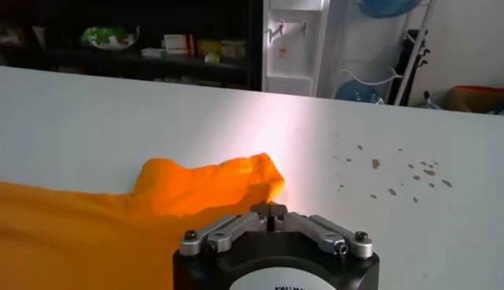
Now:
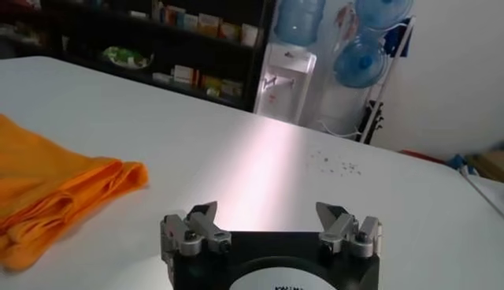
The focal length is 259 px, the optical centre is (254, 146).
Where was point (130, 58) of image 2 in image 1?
[111, 38]
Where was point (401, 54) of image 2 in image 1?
out of view
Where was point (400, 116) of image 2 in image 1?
[451, 42]
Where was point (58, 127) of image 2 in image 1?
out of view
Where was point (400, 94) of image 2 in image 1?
[450, 12]
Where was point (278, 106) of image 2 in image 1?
[291, 60]
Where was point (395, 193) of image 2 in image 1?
out of view
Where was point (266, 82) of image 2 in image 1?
[271, 33]
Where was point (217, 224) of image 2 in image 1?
out of view
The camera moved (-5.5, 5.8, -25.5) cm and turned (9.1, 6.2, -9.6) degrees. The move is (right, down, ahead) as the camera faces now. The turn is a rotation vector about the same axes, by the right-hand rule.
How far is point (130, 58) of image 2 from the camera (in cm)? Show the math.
In image 1: (111, 38)
Lens distortion: small
Without the rotation = (111, 38) rotated by (-9.1, -6.2, 9.6) degrees = (100, 54)
Shift in x = 100 - 130 = -30 px
Pixels from centre = 100 - 254 = -154 px
Depth = (focal length × move right - pixels from centre × move ahead) / shift = (259 × (-5.5) - (-154) × (-25.5)) / (-30) = (-1424.5 - 3927) / (-30) = -5351.5 / (-30) = 178.4 cm
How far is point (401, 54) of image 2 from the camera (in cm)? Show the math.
In image 1: out of view, so can't triangulate
Depth ≈ 142.4 cm
